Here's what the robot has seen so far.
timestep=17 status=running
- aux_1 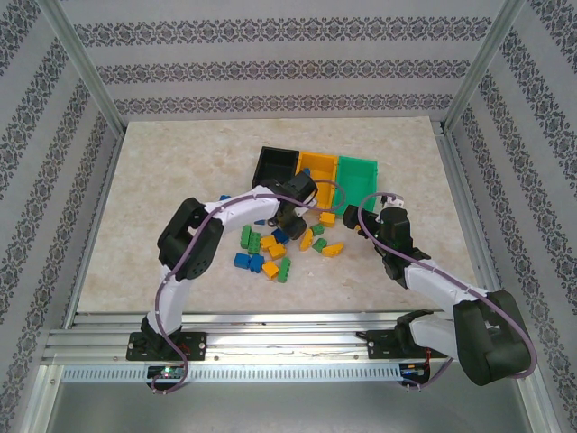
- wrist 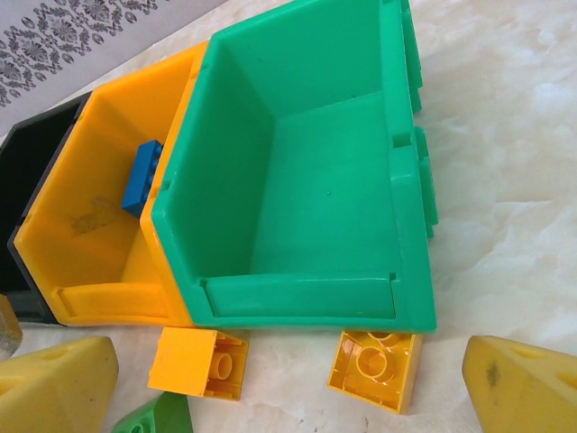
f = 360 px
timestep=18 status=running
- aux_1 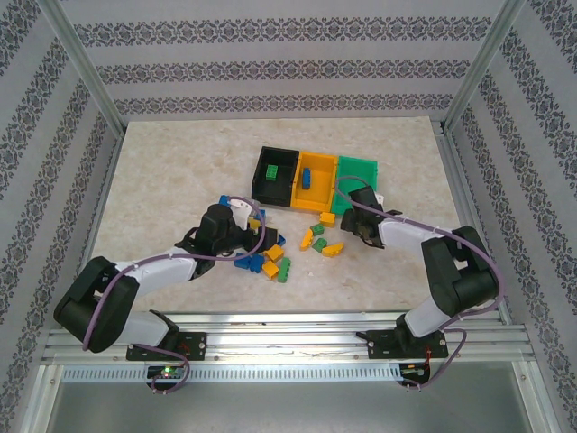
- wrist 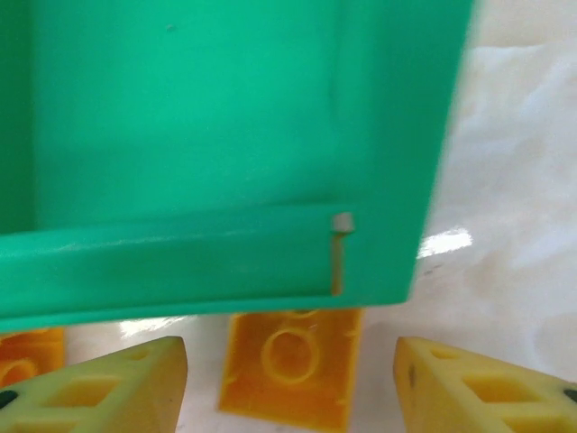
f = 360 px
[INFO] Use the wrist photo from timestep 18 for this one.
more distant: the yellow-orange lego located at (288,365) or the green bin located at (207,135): The green bin.
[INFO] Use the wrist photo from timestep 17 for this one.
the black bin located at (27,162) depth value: 0.34 m.
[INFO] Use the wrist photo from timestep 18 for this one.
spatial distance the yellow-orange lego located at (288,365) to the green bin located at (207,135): 0.07 m.
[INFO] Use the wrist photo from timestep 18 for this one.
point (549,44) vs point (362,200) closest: Point (362,200).
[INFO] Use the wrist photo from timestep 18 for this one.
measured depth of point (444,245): 0.10 m.
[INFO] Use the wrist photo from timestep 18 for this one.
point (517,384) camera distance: 0.07 m.
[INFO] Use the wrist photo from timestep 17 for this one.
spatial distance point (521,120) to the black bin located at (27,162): 0.41 m.
